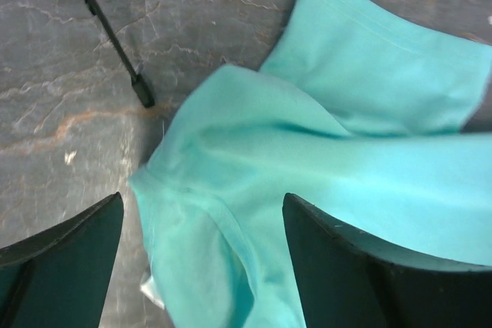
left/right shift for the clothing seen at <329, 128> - Right 8.9 cm
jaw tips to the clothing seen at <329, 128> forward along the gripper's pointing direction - 7.1 cm
